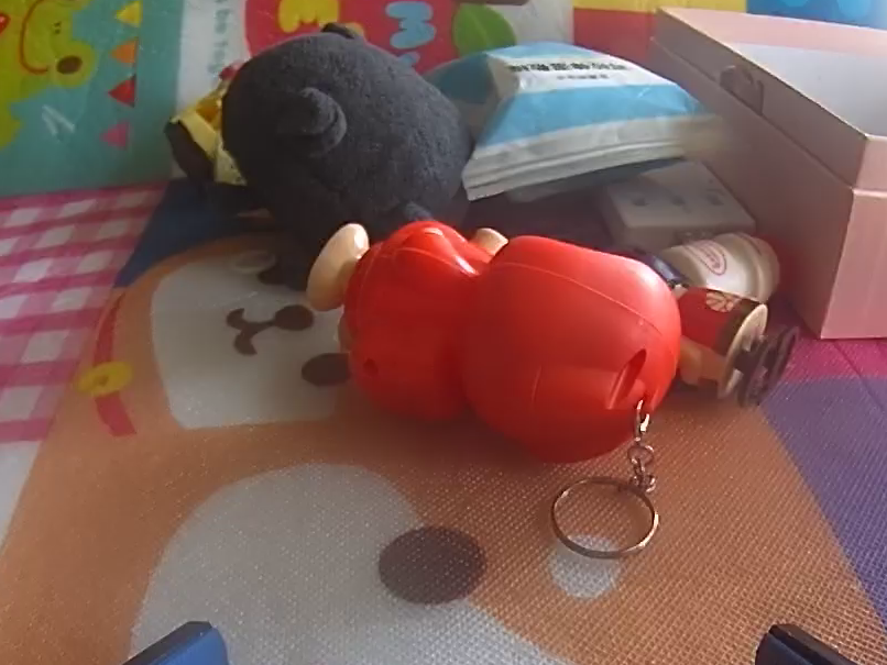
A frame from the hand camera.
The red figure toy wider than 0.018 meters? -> Yep.
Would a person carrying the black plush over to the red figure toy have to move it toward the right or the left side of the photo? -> Right.
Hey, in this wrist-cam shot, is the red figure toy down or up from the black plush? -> Down.
